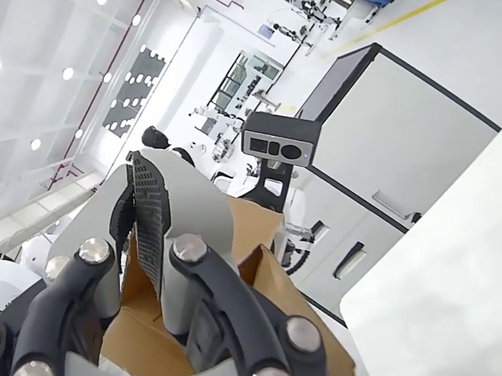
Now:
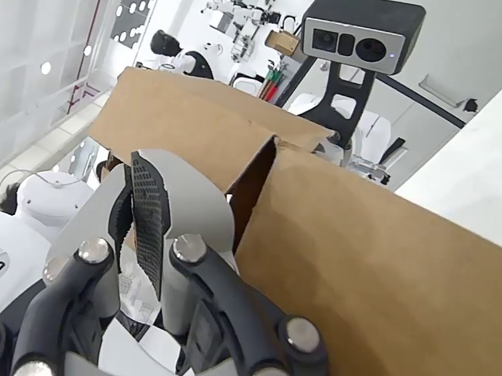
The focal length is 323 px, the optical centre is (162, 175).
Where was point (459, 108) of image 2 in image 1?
[407, 220]
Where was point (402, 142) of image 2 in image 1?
[360, 244]
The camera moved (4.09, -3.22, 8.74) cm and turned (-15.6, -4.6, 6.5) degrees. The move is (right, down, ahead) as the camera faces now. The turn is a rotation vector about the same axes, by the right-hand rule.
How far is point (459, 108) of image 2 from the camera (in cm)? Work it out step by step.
Match in image 1: (407, 220)
Lens distortion: too large to triangulate
Depth ≈ 77.2 cm
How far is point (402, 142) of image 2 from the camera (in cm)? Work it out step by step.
Match in image 1: (360, 244)
Lens distortion: too large to triangulate
Depth ≈ 86.4 cm
